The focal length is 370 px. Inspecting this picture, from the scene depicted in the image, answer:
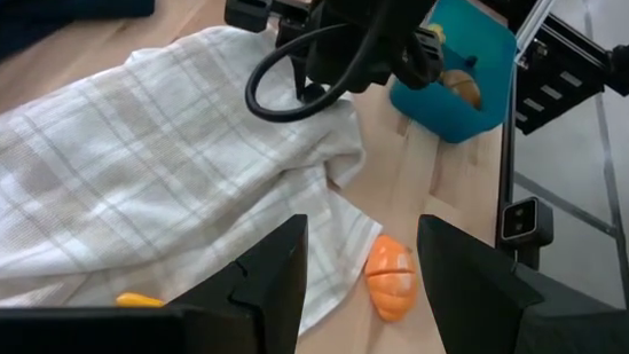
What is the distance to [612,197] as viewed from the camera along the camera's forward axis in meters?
2.013

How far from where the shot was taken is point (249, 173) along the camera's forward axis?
319mm

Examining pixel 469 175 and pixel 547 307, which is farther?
pixel 469 175

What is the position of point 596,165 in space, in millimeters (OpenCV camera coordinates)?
(1674, -67, 2089)

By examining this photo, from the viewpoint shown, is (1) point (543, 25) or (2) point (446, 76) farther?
(1) point (543, 25)

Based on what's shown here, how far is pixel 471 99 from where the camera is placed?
0.426 metres

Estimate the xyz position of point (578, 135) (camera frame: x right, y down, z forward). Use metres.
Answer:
(1.608, -0.251, 2.151)

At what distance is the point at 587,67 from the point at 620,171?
2.056m

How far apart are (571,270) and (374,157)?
173.8cm

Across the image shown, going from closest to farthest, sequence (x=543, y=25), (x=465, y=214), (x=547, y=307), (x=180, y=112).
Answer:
(x=547, y=307) → (x=180, y=112) → (x=465, y=214) → (x=543, y=25)

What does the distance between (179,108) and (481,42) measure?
42.1 cm

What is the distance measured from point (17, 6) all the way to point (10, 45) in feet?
0.102

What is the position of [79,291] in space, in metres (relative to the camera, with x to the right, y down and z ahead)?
(-0.151, 0.074, 0.248)

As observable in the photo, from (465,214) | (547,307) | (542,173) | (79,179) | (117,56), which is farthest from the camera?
(542,173)

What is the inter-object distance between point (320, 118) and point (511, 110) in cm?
33.6

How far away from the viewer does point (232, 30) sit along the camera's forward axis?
1.179 ft

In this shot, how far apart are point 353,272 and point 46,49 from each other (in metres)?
0.325

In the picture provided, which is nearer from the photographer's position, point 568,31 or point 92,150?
point 92,150

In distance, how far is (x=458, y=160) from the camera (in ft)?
1.455

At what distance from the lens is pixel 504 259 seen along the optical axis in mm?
75

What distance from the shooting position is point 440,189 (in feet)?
1.356

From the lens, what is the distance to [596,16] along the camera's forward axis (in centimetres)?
276.3

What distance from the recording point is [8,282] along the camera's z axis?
22.4 cm
